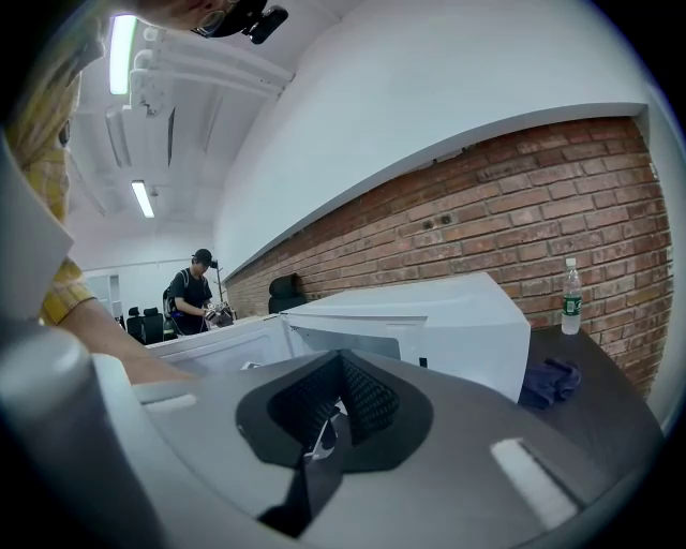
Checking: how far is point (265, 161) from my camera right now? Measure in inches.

45.6 in

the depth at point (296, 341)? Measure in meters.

0.395 m

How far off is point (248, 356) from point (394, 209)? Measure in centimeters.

73.0 cm

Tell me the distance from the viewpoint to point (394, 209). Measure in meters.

0.666 m

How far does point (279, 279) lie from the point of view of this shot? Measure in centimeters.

122.5 cm

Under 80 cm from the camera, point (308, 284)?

No

